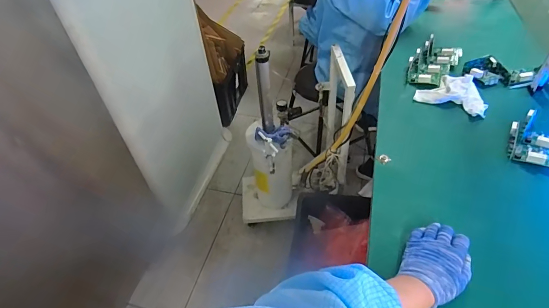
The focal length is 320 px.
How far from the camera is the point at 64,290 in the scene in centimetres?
120.3

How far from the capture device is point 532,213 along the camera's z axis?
1.998ft

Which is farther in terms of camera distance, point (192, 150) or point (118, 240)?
point (192, 150)

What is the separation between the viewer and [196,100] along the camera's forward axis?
1.698 m

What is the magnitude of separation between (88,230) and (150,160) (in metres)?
0.377

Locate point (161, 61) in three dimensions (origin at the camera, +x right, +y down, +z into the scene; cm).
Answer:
(-49.8, -40.8, 141.7)

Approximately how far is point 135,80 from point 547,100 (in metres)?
1.348

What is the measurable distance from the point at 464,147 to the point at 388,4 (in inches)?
22.87

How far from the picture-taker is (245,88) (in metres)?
2.369

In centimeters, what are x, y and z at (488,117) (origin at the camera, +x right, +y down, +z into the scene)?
(51.9, -8.9, 78.0)

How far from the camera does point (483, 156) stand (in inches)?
27.72

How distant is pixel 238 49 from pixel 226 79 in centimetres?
27.5

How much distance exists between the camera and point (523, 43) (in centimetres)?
100.2

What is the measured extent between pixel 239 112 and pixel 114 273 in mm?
1234

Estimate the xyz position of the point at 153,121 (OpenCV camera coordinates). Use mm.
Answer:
(-548, -148, 1453)

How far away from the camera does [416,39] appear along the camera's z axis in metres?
1.038

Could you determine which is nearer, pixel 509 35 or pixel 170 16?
pixel 509 35

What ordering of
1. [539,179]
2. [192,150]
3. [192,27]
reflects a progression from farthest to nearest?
[192,150] > [192,27] > [539,179]

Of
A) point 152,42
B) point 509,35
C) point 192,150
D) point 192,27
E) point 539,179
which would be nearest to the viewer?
point 539,179

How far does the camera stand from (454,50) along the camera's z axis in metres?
0.982

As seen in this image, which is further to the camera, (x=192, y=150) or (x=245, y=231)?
(x=192, y=150)

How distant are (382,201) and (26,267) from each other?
4.072 ft

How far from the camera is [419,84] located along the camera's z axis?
88.6 centimetres
